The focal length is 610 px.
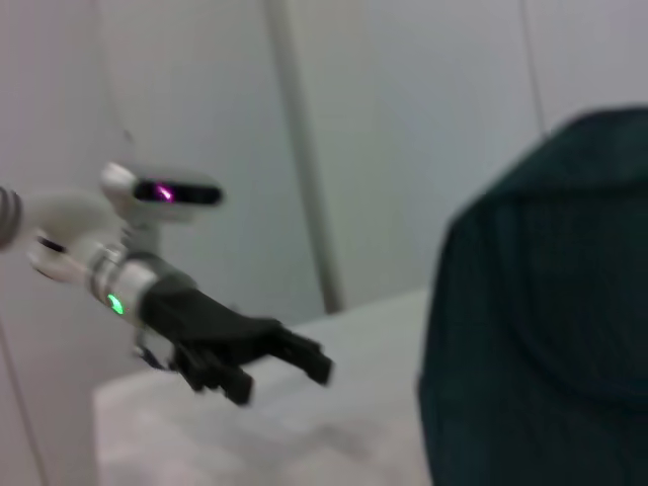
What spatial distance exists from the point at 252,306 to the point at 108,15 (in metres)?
0.731

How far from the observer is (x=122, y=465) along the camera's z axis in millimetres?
506

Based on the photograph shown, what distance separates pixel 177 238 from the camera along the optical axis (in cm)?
146.1

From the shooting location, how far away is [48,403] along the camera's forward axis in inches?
55.66

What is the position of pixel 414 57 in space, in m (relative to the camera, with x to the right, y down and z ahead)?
(0.126, -0.284, 0.932)

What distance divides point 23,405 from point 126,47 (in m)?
0.842

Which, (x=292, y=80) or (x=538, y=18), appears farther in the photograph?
(x=292, y=80)

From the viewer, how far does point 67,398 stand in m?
1.426

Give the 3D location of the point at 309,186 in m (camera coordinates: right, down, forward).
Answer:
(-0.051, -0.137, 1.442)

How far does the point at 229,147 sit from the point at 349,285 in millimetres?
431

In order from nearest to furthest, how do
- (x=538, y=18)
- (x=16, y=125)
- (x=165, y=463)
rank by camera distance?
(x=165, y=463) < (x=538, y=18) < (x=16, y=125)

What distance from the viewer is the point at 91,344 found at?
1438 mm

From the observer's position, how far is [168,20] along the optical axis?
137.4 cm

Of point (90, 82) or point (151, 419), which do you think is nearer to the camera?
point (151, 419)

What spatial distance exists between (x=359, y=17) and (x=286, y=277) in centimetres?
66.4

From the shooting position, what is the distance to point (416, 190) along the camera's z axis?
1.014 m

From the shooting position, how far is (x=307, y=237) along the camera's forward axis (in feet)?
4.861
